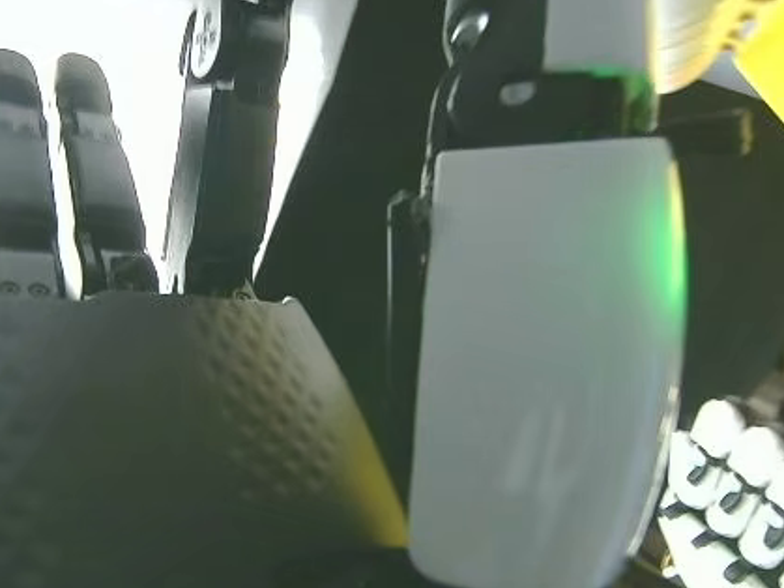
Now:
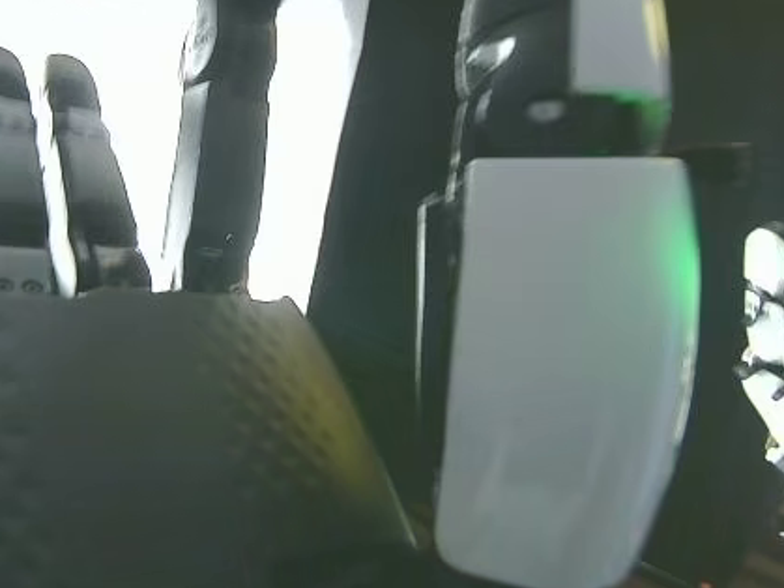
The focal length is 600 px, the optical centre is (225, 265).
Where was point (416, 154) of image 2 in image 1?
[369, 193]
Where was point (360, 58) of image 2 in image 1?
[330, 86]
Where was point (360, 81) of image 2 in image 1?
[326, 108]
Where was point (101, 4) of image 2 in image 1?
[78, 15]
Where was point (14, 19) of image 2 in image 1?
out of view
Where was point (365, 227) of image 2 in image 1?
[307, 255]
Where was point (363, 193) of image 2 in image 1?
[311, 222]
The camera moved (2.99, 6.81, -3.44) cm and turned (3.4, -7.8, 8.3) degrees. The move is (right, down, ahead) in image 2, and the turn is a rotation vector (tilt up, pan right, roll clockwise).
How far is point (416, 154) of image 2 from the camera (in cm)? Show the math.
Same point in image 1: (369, 193)
Lens distortion: small
Corrected for the turn = (369, 193) rotated by (-3.4, 7.8, -8.3) degrees = (447, 200)
Disparity in y = 200 - 154 = 46 px
Pixels from centre = 200 - 265 = -65 px
Depth = (focal length * move down - pixels from centre * move ahead) / disparity = (600 * 6.81 - (-65) * (-3.44)) / 46 = (4086 - 223.6) / 46 = 3862.4 / 46 = 84.0 cm
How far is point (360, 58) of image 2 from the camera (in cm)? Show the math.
Same point in image 1: (330, 86)
Lens distortion: small
Corrected for the turn = (330, 86) rotated by (-3.4, 7.8, -8.3) degrees = (389, 100)
Disparity in y = 100 - 58 = 42 px
Pixels from centre = 100 - 265 = -165 px
Depth = (focal length * move down - pixels from centre * move ahead) / disparity = (600 * 6.81 - (-165) * (-3.44)) / 42 = (4086 - 567.6) / 42 = 3518.4 / 42 = 83.8 cm
